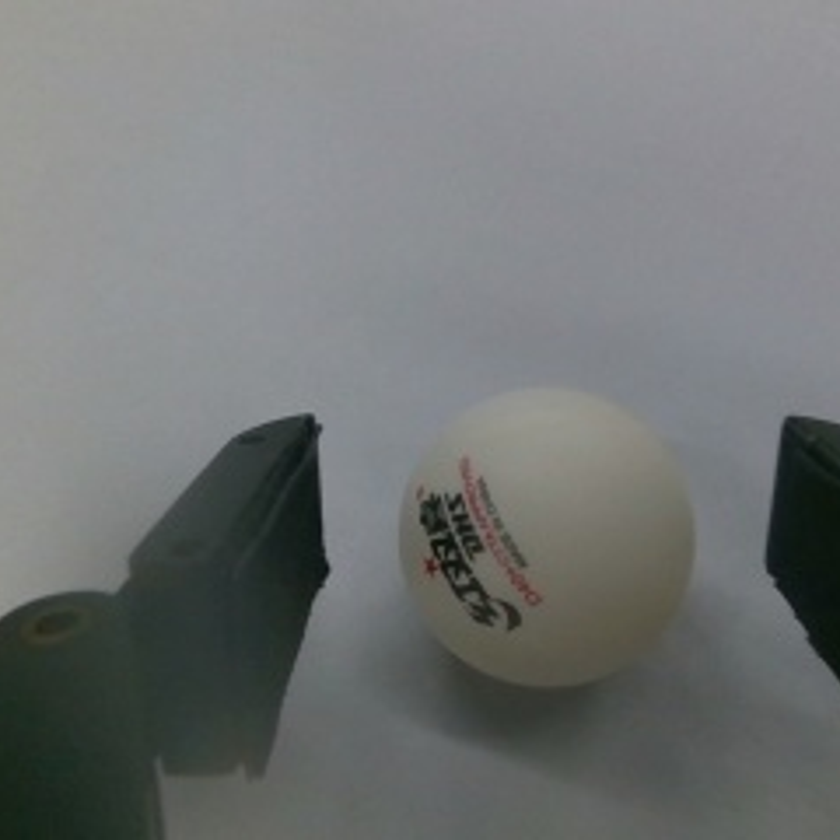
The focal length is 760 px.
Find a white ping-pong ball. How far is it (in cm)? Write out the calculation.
Location: (544, 533)
Endpoints: (547, 390), (547, 687)
Size in the image = 687 - 390 = 297 px
Physical size ~ 3.8 cm
Distance from the camera = focal length * physical size / size in the image = 760 * 3.8 / 297 = 9.7 cm
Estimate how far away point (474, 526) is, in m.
0.091
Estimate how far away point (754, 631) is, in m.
0.118
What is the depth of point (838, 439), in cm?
8.9
